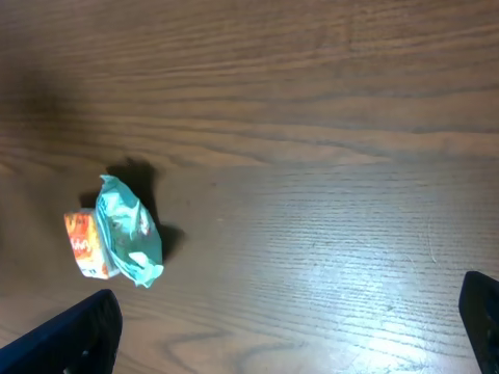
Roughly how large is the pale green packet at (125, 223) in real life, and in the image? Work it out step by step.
Actual size ≈ 11.8 cm
Opposite edges: (106, 176), (150, 283)
Apparent size = √((150 − 106)² + (283 − 176)²) = 116 px
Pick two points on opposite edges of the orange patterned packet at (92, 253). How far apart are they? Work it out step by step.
Actual size ≈ 7.8 cm
Opposite edges: (74, 212), (103, 279)
Apparent size = √((103 − 74)² + (279 − 212)²) = 73 px
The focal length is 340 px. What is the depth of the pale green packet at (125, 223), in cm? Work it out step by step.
Depth = focal length × actual size / apparent size = 340 × 11.8 / 116 = 34.6 cm
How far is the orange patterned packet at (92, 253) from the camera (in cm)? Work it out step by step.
Depth = focal length × actual size / apparent size = 340 × 7.8 / 73 = 36.3 cm
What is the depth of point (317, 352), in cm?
32.7
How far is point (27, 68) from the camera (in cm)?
37.4
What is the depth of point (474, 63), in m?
0.229
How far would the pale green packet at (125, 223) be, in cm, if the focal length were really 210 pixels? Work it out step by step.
Depth = focal length × actual size / apparent size = 210 × 11.8 / 116 = 21.4 cm
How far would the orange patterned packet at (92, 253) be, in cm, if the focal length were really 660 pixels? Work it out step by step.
Depth = focal length × actual size / apparent size = 660 × 7.8 / 73 = 70.5 cm
